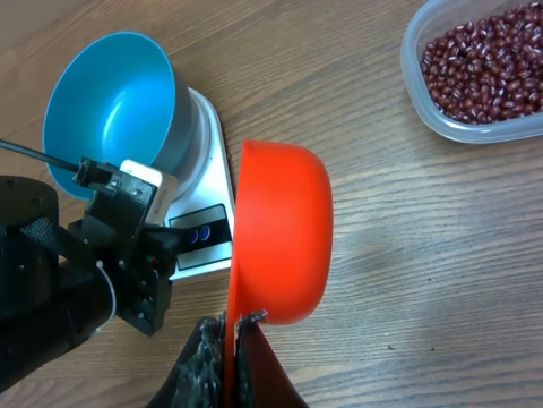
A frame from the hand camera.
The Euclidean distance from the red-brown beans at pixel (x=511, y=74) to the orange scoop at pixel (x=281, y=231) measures 26.0 cm.
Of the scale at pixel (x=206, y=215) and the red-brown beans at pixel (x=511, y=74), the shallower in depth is the red-brown beans.
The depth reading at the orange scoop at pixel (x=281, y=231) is 10.1 cm.
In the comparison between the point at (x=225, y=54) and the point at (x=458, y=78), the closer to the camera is the point at (x=458, y=78).
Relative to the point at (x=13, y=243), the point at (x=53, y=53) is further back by 37.0 cm.
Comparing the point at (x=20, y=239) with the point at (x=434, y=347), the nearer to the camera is the point at (x=20, y=239).
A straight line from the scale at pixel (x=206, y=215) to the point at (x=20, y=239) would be 21.0 cm long.
